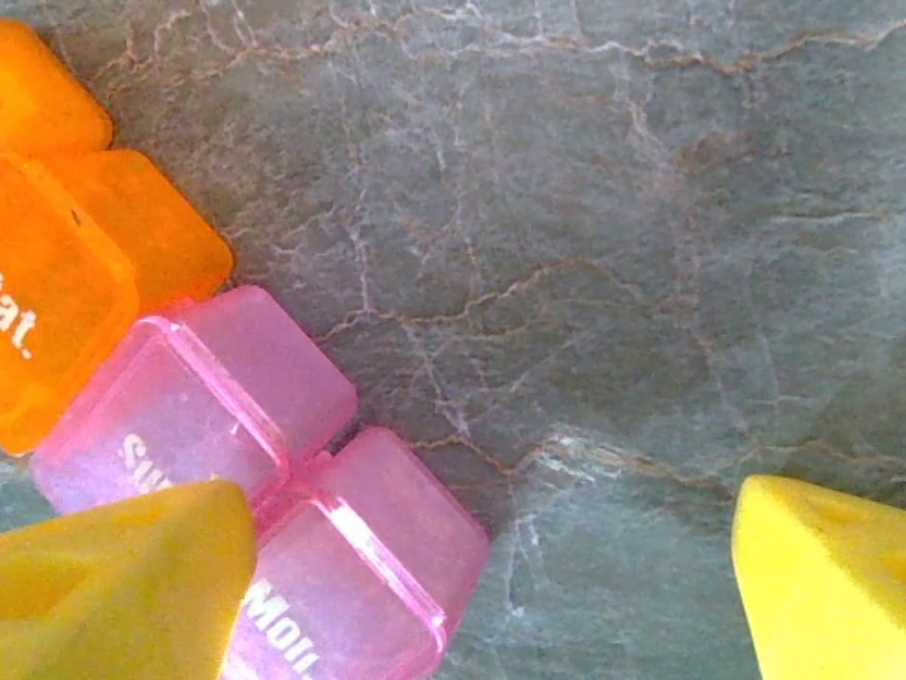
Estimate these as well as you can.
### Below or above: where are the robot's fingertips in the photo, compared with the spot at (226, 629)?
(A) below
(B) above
B

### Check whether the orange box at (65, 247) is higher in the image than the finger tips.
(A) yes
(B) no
A

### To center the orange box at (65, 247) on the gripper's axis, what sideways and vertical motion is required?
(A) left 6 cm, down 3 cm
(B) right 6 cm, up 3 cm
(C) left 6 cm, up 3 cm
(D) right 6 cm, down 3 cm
C

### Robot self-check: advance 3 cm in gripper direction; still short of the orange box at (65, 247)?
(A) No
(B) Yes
A

